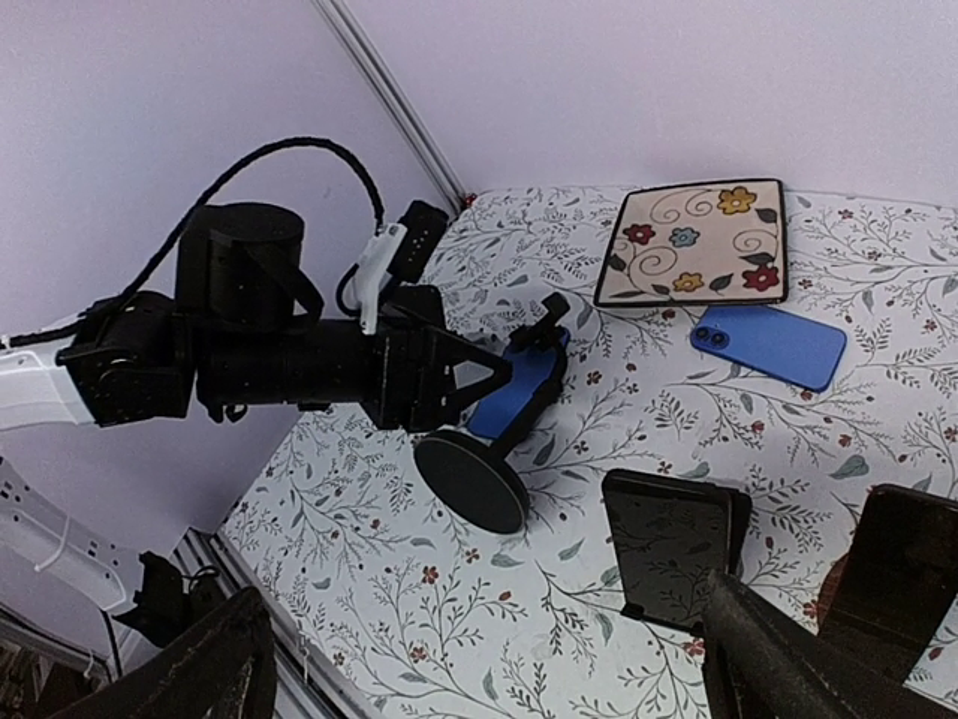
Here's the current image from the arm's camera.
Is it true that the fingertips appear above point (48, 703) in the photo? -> Yes.
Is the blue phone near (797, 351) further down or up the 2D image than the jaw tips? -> Up.
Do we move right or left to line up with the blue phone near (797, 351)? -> Right.
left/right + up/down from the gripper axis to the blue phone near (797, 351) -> 11.1 inches to the right, then 3.0 inches down.
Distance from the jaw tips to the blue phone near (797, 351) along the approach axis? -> 11.7 inches.
